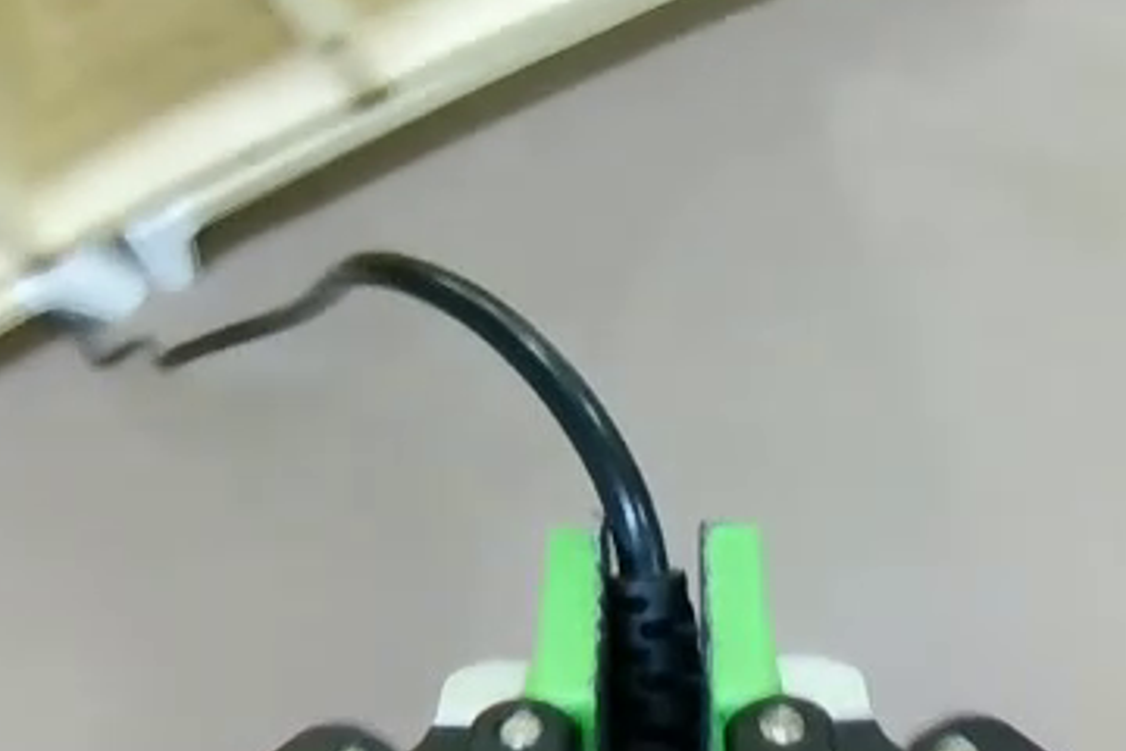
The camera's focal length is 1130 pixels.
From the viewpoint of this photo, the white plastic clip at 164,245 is 0.535 meters away.
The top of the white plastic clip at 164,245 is 0.051 meters above the work surface.
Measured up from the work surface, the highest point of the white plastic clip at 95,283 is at 0.052 meters.
